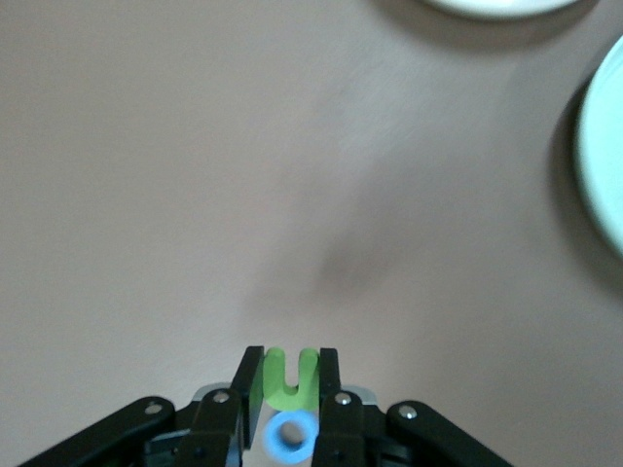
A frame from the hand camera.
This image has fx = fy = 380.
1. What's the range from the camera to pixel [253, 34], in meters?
0.259
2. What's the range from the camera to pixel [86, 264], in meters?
0.248
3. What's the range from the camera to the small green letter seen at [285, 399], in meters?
0.149
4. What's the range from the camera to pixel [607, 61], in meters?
0.225
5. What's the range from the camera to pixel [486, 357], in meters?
0.236
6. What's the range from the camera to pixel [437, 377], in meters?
0.235
